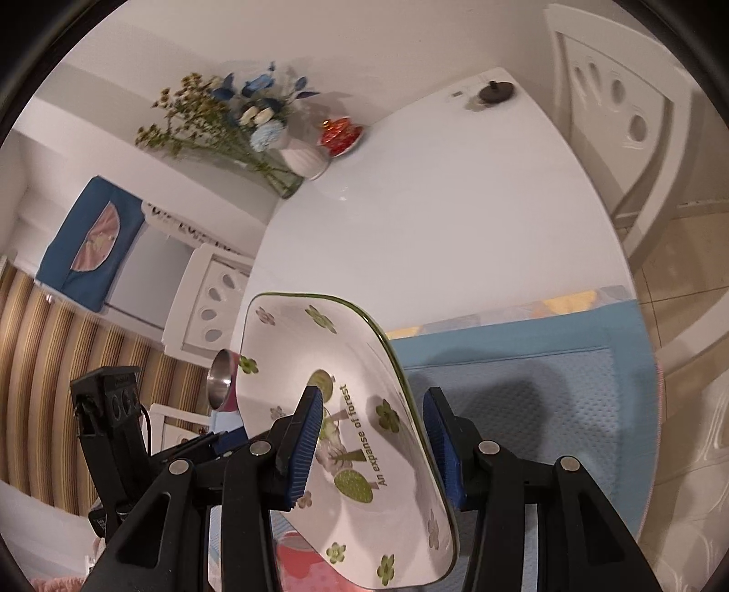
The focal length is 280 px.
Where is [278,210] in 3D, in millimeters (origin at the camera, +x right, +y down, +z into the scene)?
(-241, -299, 700)

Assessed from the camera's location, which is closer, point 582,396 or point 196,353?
point 582,396

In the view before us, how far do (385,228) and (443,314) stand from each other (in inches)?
6.48

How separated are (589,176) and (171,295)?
1143 mm

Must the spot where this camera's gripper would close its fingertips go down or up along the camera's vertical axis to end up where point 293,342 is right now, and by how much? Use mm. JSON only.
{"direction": "up", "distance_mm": 23}

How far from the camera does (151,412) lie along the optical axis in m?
0.490

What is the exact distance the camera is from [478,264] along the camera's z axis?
0.252 m

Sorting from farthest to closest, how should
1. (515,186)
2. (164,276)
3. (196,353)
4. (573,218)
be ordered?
(164,276)
(196,353)
(515,186)
(573,218)

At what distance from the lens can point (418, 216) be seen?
330mm

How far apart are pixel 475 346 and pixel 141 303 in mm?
1035

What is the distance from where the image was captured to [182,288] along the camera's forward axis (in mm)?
595

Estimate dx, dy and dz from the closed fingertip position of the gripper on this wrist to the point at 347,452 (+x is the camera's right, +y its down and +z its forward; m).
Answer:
(-0.012, 0.040, 0.023)

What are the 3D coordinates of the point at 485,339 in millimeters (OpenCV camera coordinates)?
(96, 16, 215)

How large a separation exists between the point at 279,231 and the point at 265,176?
0.181m

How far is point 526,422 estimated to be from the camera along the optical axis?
171 millimetres

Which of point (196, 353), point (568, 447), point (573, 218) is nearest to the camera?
point (568, 447)

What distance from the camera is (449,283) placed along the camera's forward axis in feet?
0.875

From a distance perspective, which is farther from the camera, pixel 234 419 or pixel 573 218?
pixel 234 419

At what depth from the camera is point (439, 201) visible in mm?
317

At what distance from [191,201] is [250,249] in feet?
0.782

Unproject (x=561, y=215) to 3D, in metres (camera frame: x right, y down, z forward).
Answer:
(0.182, -0.098, 0.207)

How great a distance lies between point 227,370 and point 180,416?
26.0cm

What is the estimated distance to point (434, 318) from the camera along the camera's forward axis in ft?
0.863

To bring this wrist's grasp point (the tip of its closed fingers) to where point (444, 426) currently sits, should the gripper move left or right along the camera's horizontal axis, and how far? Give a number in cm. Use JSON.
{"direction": "right", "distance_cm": 2.6}

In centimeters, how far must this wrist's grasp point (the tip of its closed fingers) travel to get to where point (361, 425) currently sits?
2.8

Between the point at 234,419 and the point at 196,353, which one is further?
the point at 196,353

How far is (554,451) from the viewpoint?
0.486 ft
